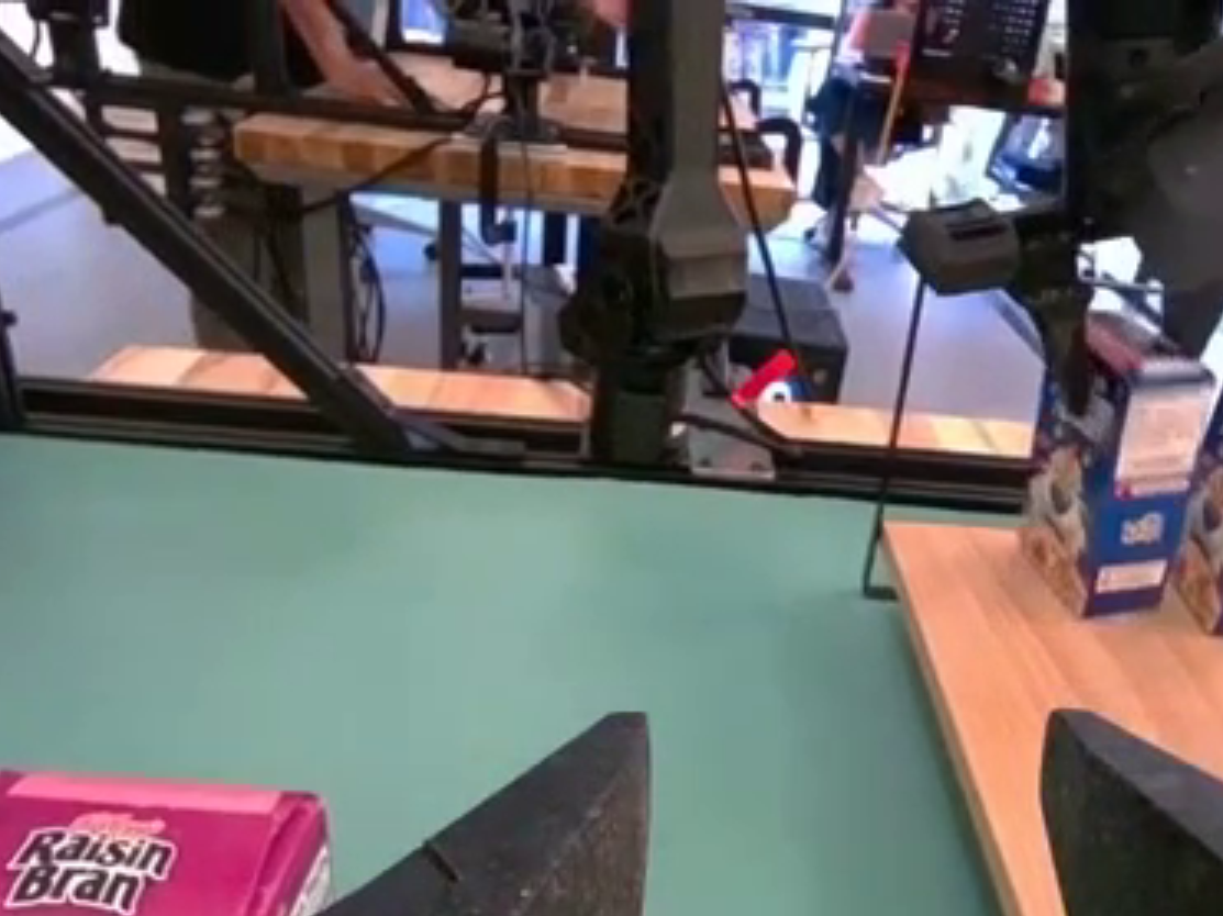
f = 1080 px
Q1. How long is the blue cereal box at (1119, 446) please (cm)? Use a full sentence.
A1. The object referred to as the blue cereal box at (1119, 446) is roughly 12.6 centimeters long.

Q2. Give me the width of the blue cereal box at (1119, 446), please. [cm] Use a full sentence.
A2. Width-wise, the blue cereal box at (1119, 446) comes in at 7.3 centimeters.

Q3. Given the pink cereal box at (93, 884) and the blue cereal box at (1119, 446), return the one farther from the camera. Use a full sentence.
A3. Out of the pink cereal box at (93, 884) and the blue cereal box at (1119, 446), the one further from the camera is the blue cereal box.

